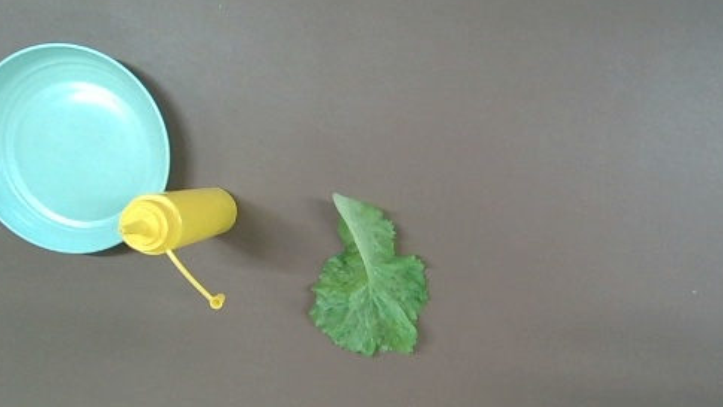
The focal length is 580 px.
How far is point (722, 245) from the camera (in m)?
0.571
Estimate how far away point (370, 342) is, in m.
0.586
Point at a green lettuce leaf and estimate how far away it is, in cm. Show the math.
Position in the image: (370, 291)
Opposite edges: (356, 351), (387, 219)
Apparent size = sqrt((387 - 356)^2 + (351 - 219)^2) = 136 px
Actual size ≈ 14.0 cm
Distance from the camera = focal length * actual size / apparent size = 580 * 14.0 / 136 = 59.7 cm
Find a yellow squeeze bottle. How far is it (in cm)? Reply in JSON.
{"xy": [167, 221], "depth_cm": 43.6}
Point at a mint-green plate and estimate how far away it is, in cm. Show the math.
Position in the image: (66, 131)
Opposite edges: (0, 219), (127, 71)
Apparent size = sqrt((127 - 0)^2 + (219 - 71)^2) = 195 px
Actual size ≈ 19.5 cm
Distance from the camera = focal length * actual size / apparent size = 580 * 19.5 / 195 = 58.0 cm
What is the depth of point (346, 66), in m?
0.554
